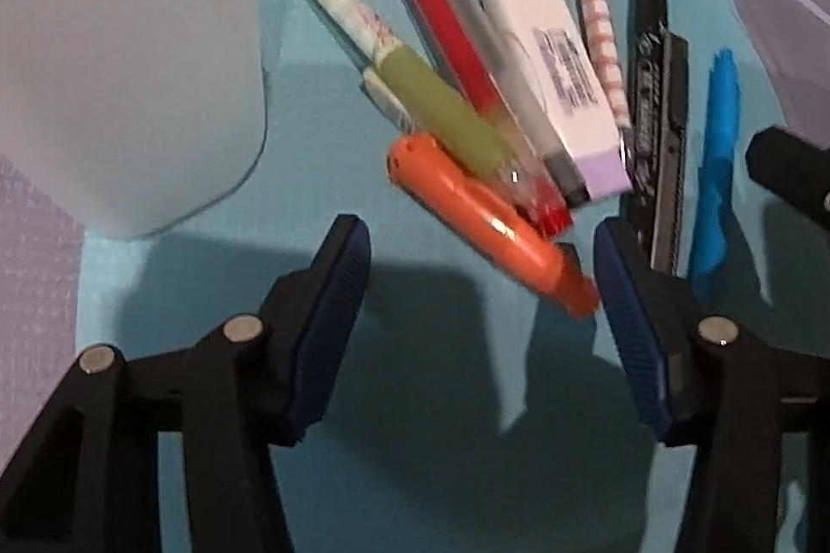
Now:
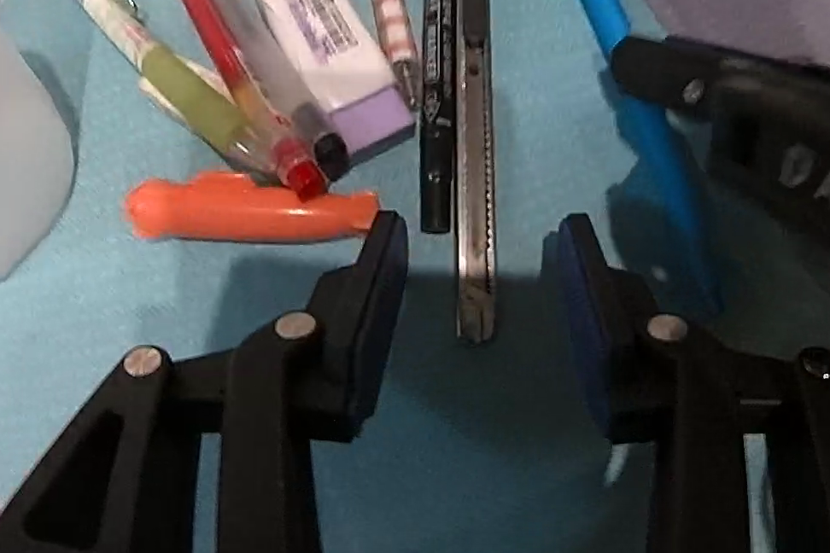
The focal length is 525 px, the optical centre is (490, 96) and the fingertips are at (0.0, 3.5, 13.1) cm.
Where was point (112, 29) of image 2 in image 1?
[339, 6]
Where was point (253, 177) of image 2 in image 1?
[499, 203]
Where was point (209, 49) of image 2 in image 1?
[454, 63]
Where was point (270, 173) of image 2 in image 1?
[524, 206]
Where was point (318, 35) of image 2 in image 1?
[565, 84]
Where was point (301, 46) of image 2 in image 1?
[549, 90]
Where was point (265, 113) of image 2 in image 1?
[526, 150]
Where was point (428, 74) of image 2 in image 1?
[640, 144]
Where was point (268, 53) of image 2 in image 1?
[517, 87]
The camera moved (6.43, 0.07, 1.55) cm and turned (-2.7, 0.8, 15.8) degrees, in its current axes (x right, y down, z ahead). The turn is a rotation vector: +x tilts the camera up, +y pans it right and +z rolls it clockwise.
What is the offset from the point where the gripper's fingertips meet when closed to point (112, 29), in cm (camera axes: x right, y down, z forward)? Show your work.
Same point in image 1: (339, 6)
Lens distortion: too large to triangulate
Depth by eye ≈ 13.0 cm
Right of the camera ≈ -11.7 cm
Down from the camera ≈ -2.1 cm
From the fingertips = (right, down, depth) - fingertips = (-11.7, -2.1, 13.0) - (0.0, 3.5, 13.1) = (-11.7, -5.6, -0.1) cm
Between the fingers? no
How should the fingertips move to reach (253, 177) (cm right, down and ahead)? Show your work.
Same point in image 1: (499, 203)
Lens distortion: too large to triangulate
Depth by eye ≈ 11.7 cm
Right of the camera ≈ -5.8 cm
Down from the camera ≈ 2.0 cm
From the fingertips = (right, down, depth) - fingertips = (-5.8, 2.0, 11.7) - (0.0, 3.5, 13.1) = (-5.8, -1.5, -1.4) cm
Between the fingers? no
